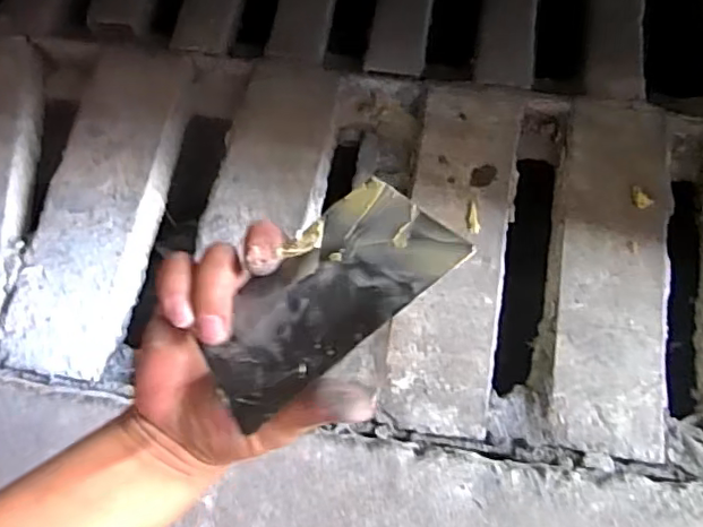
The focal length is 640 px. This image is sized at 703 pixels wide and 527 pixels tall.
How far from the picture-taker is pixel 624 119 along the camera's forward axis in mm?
686

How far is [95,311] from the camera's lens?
62.7 centimetres

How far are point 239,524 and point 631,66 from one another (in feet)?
2.066

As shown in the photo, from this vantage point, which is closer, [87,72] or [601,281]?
[601,281]

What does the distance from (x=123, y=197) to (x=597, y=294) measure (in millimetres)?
487

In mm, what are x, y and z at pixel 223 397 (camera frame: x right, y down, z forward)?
(-62, 65, 306)

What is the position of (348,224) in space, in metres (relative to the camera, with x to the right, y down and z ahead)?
(-0.002, -0.020, 0.319)

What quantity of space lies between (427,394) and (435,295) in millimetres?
95

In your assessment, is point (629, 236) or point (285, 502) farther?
point (629, 236)

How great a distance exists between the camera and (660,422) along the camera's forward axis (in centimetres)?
56.7

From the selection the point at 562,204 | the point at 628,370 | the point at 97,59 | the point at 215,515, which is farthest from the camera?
the point at 97,59

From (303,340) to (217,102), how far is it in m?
0.509

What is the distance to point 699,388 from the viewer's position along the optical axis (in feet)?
1.962

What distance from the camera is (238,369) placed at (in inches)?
12.19

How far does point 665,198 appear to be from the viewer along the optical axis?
646 millimetres

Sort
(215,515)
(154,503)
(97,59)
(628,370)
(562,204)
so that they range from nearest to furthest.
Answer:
(154,503), (215,515), (628,370), (562,204), (97,59)

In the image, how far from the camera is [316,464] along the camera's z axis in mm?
524

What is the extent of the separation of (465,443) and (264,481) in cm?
18.2

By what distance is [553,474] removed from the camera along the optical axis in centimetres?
52.8

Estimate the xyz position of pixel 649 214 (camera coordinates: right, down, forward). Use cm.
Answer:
(29.9, -4.9, 63.8)

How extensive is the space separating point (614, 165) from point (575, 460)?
12.10 inches

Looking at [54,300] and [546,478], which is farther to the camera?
[54,300]

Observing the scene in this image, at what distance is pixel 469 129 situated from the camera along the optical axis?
0.681m
